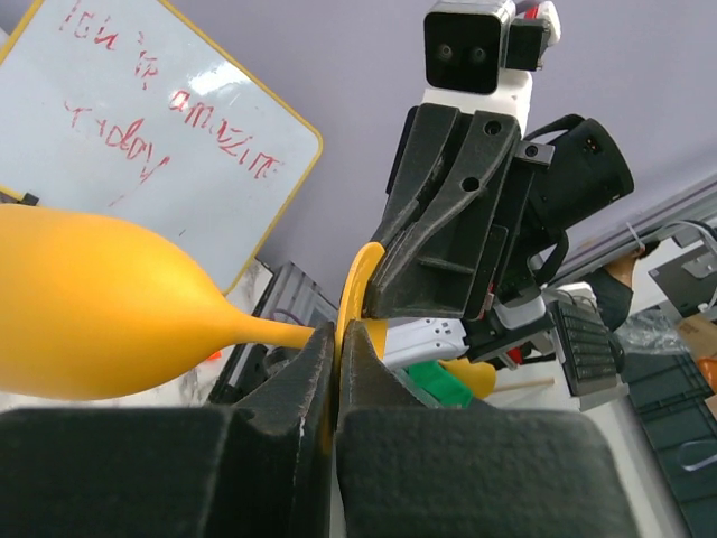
As for point (194, 221) and point (445, 176), the farther away is point (194, 221).
Point (696, 204) sits 63.0 centimeters from the camera.
The direct distance between point (194, 221) and point (672, 499) works out to 246.3 centimeters.
Of point (168, 46) and point (672, 499), the more remote from the camera is point (672, 499).
The camera is separated from point (71, 489) by 3.0 centimeters.
Point (445, 176) and point (168, 46) sit about 46.0 centimeters from each other.
